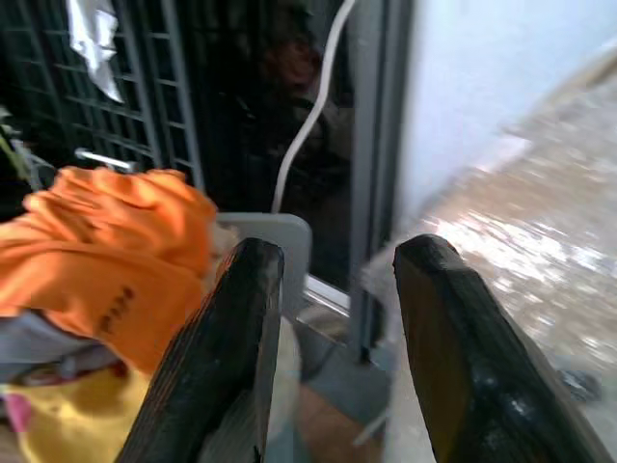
Which is the far one, the spot at x=335, y=320 or the spot at x=113, y=394? Answer: the spot at x=335, y=320
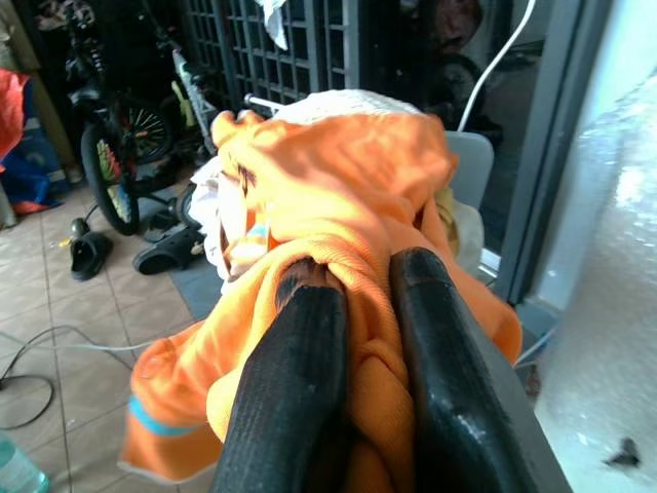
Which is the far one, the spot at x=398, y=405 or the spot at x=145, y=302? Answer: the spot at x=145, y=302
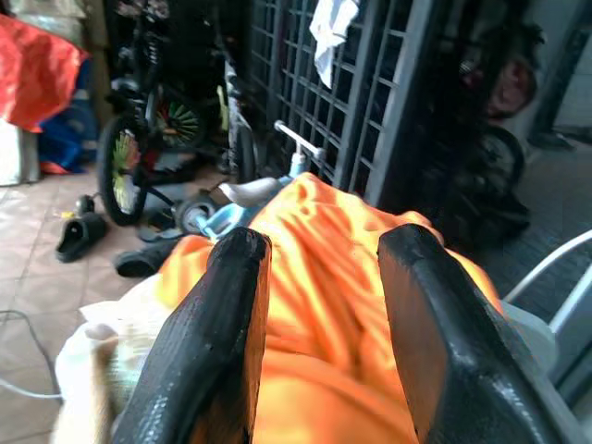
Which is the far one, the spot at x=540, y=328 or the spot at x=88, y=341? Answer: the spot at x=540, y=328
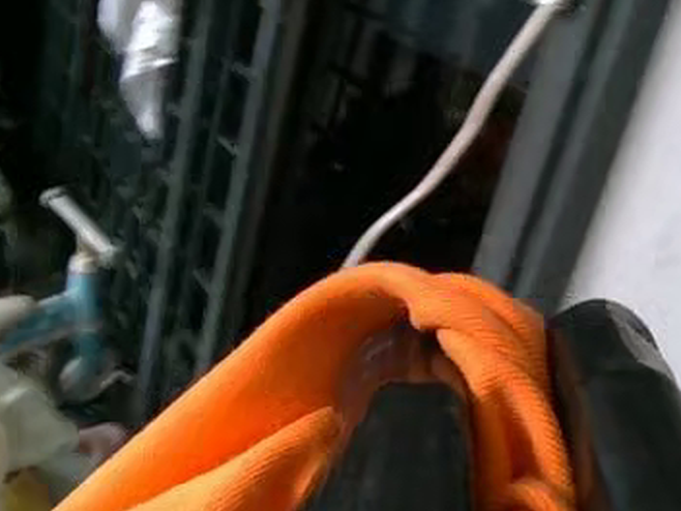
Which is the far one, the spot at x=250, y=426 or the spot at x=502, y=465? Answer: the spot at x=250, y=426
